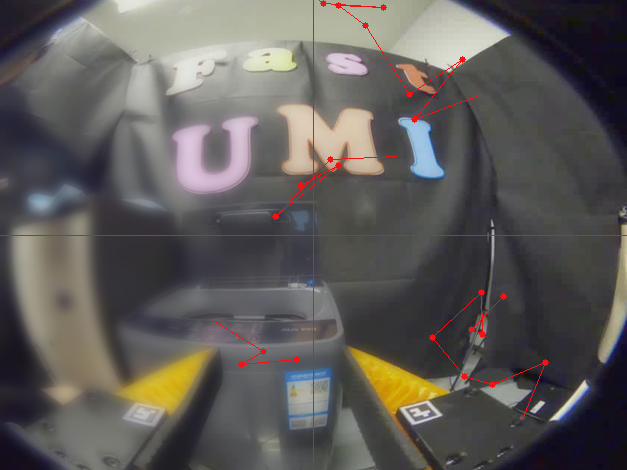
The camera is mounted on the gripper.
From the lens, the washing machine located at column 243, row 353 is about nine inches away.
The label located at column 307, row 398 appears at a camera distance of ten inches.
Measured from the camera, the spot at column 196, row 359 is five inches away.
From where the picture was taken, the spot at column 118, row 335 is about ten inches away.
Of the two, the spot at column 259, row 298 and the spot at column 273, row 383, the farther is the spot at column 259, row 298.
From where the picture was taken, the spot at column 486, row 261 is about thirty-four inches away.
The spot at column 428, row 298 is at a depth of thirty-one inches.
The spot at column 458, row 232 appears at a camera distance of thirty-two inches.
